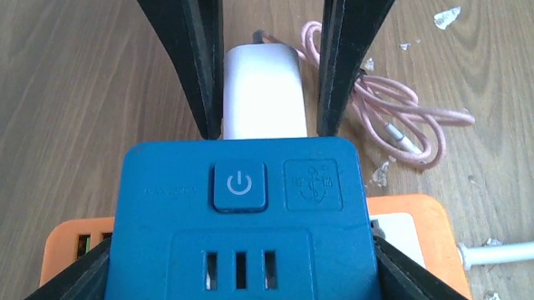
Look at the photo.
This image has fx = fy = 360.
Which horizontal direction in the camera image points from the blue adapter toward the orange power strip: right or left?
left

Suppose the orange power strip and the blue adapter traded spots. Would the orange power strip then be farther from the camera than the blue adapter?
no

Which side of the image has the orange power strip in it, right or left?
left

